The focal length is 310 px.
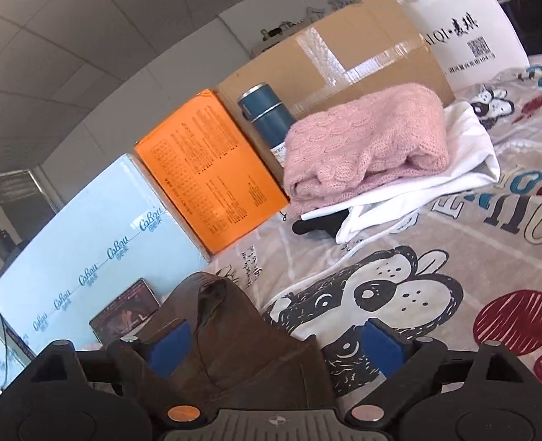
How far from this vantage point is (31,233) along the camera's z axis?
282.2cm

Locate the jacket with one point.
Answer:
(239, 346)

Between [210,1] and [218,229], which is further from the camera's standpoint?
[210,1]

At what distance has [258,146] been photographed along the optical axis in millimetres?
591

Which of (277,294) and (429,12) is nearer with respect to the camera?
(277,294)

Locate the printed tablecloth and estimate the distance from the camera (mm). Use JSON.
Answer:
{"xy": [474, 229], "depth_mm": 202}

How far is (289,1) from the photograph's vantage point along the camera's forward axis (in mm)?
3328

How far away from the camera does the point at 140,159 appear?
597 millimetres

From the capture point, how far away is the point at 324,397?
149 millimetres

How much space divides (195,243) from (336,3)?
4171 mm

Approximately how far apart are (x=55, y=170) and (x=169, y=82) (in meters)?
1.925

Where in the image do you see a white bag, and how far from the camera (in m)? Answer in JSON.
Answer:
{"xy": [465, 32], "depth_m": 0.488}

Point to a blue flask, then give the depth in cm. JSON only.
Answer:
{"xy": [269, 115], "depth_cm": 50.3}

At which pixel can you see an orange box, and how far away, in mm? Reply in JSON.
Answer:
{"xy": [206, 170], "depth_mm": 604}

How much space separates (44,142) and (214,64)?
7.693ft

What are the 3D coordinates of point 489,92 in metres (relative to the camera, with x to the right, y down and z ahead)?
(0.342, -0.213, 0.377)

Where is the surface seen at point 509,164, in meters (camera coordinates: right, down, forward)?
(0.224, -0.059, 0.231)

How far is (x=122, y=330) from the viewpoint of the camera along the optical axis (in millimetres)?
537

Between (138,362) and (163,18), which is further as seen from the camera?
(163,18)

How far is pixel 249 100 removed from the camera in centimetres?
49.4

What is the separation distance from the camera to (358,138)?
345 millimetres

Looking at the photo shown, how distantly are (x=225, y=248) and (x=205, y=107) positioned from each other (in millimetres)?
289

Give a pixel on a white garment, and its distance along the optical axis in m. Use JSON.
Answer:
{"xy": [432, 178], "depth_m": 0.274}
